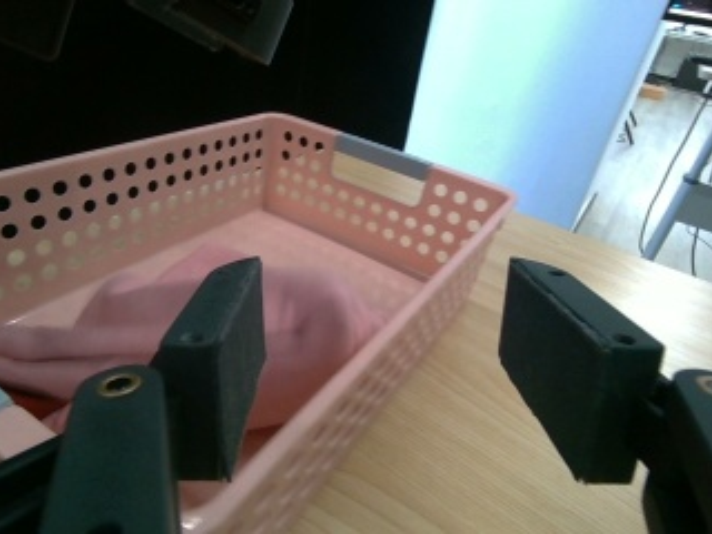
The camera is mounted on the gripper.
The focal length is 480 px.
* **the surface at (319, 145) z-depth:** 0.38 meters.
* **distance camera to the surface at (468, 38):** 1.53 meters.
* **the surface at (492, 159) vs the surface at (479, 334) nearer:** The surface at (479, 334).
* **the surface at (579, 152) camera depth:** 1.59 meters.
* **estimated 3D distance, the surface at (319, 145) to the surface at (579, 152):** 1.45 meters.
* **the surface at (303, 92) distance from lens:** 1.43 meters.
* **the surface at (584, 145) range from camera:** 1.57 meters.
